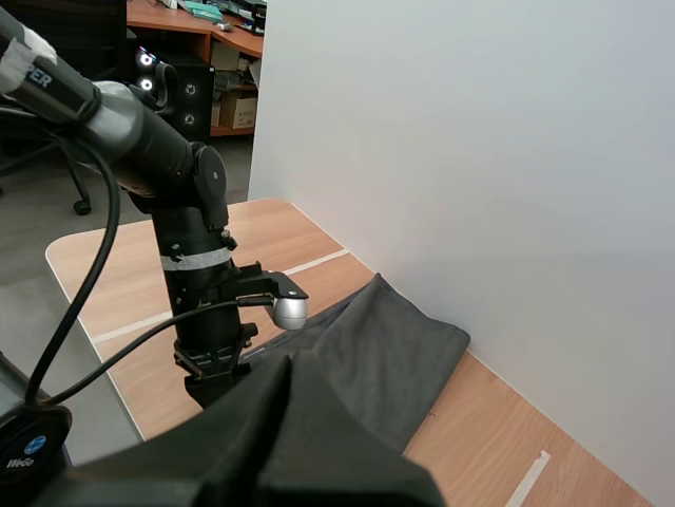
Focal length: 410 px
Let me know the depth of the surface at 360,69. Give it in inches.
roughly 25.4 inches
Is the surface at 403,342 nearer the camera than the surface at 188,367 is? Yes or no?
no
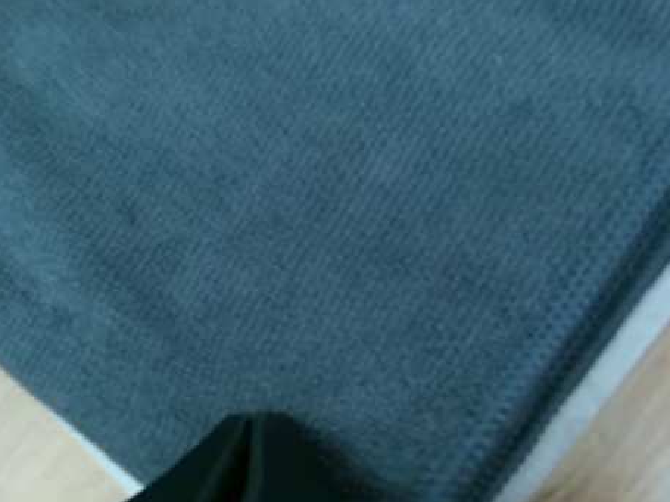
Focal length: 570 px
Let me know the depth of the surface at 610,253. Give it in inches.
roughly 4.2 inches
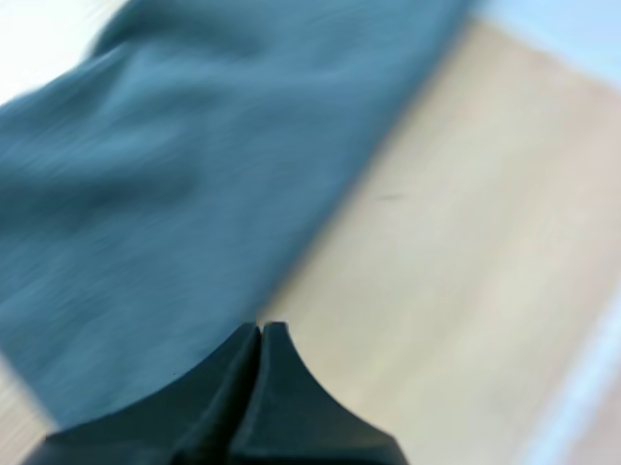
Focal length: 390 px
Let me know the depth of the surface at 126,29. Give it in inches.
roughly 10.3 inches
